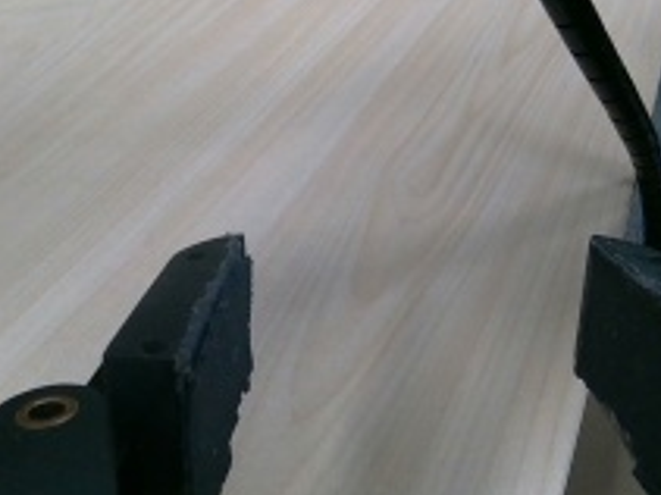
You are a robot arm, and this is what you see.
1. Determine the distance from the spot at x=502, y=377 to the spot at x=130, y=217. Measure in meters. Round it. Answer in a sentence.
The actual distance between the spot at x=502, y=377 and the spot at x=130, y=217 is close to 0.12 m.
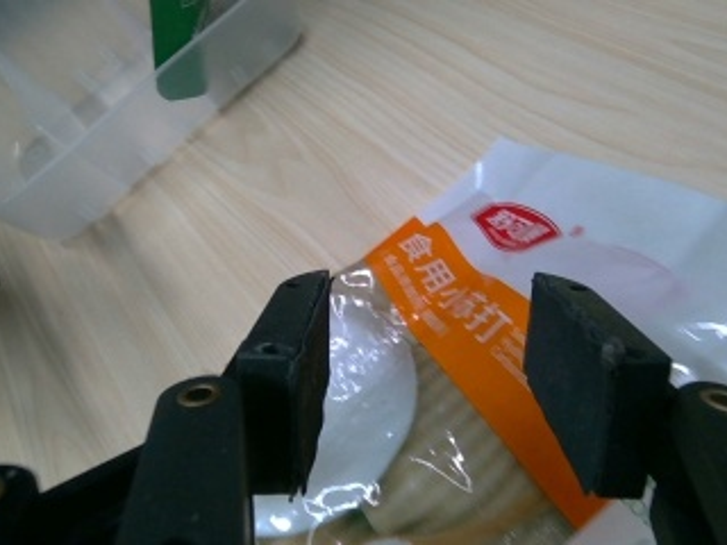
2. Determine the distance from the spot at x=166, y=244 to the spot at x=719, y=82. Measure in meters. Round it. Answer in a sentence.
The actual distance between the spot at x=166, y=244 and the spot at x=719, y=82 is close to 0.29 m.
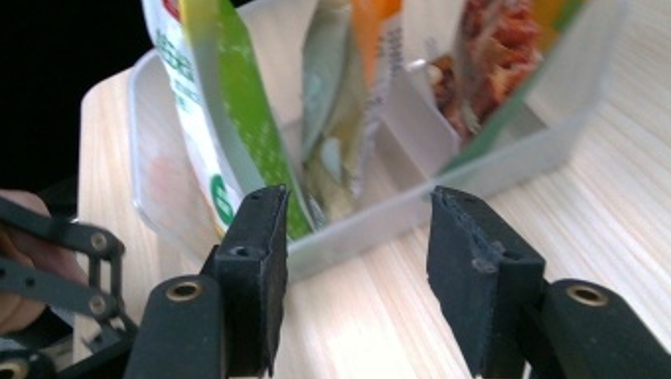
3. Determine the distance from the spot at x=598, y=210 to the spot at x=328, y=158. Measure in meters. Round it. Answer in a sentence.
The actual distance between the spot at x=598, y=210 and the spot at x=328, y=158 is close to 0.15 m.
